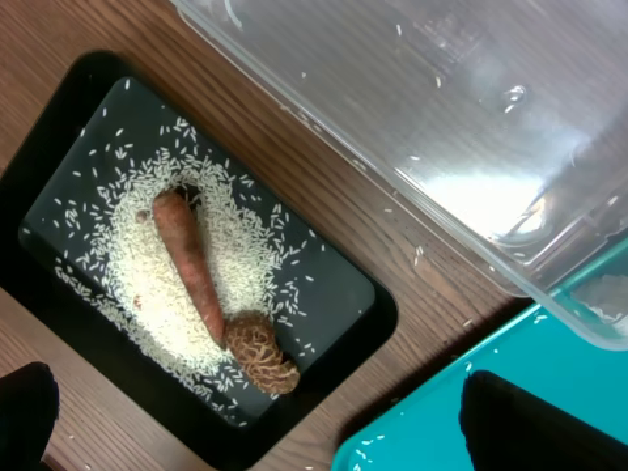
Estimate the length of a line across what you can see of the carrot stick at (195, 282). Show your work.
Real size ≈ 11.6 cm
Endpoints: (165, 191), (214, 340)
Size in pixels = √((214 − 165)² + (340 − 191)²) = 157 px
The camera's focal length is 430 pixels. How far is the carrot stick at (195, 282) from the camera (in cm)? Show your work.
Depth = focal length × real size / size in pixels = 430 × 11.6 / 157 = 31.8 cm
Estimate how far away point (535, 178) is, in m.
0.28
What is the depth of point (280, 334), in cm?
32.5
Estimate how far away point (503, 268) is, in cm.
24.7
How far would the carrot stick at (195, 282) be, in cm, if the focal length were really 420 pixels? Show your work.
Depth = focal length × real size / size in pixels = 420 × 11.6 / 157 = 31.0 cm
